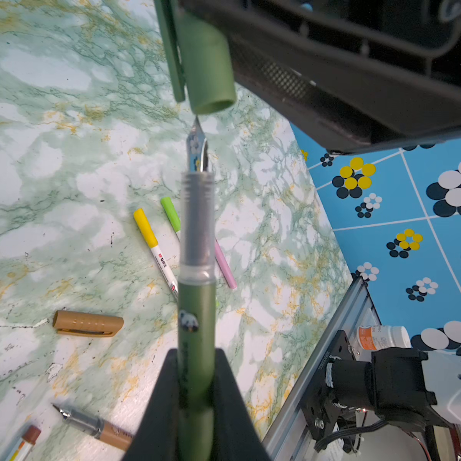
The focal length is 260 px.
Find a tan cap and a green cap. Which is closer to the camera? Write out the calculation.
Tan cap: pixel (79, 324), depth ≈ 21.2 cm
Green cap: pixel (166, 202), depth ≈ 31.2 cm
Compare the depths: 21.2 < 31.2
Closer: tan cap
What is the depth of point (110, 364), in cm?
22.9
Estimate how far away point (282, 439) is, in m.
0.334
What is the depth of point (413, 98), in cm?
6.5
